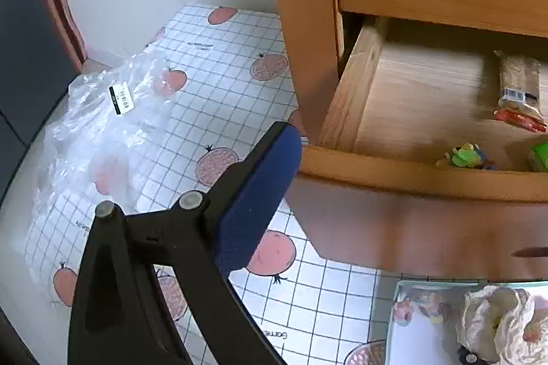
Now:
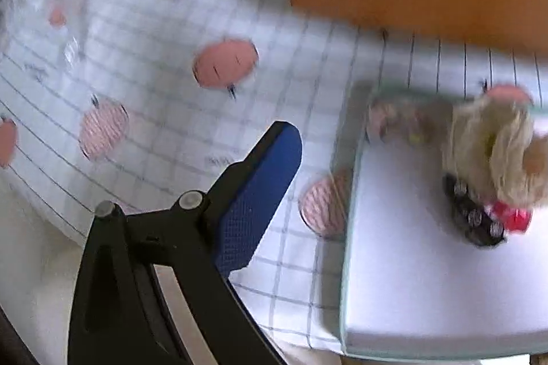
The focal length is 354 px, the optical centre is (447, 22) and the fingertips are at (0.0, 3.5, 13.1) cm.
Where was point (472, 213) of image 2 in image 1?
out of view
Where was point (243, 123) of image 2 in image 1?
[289, 305]
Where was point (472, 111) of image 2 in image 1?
[481, 297]
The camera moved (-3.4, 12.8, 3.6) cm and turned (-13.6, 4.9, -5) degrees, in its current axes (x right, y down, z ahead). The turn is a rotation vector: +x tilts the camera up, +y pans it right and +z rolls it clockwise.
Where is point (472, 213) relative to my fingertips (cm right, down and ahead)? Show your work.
Match in image 1: out of view, so can't triangulate
Depth by eye ≈ 24.2 cm
Right of the camera ≈ 1.9 cm
Down from the camera ≈ 14.6 cm
From the fingertips = (right, down, depth) − fingertips = (1.9, 14.6, 24.2) − (0.0, 3.5, 13.1) = (1.9, 11.1, 11.1) cm
Would the fingertips close on that exact spot? no
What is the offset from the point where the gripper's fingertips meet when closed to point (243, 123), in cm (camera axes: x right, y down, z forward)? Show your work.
Match in image 1: (289, 305)
Lens distortion: too large to triangulate
Depth by eye ≈ 26.0 cm
Right of the camera ≈ -17.7 cm
Down from the camera ≈ 8.7 cm
From the fingertips = (right, down, depth) − fingertips = (-17.7, 8.7, 26.0) − (0.0, 3.5, 13.1) = (-17.7, 5.2, 12.9) cm
Would the fingertips close on that exact spot? no
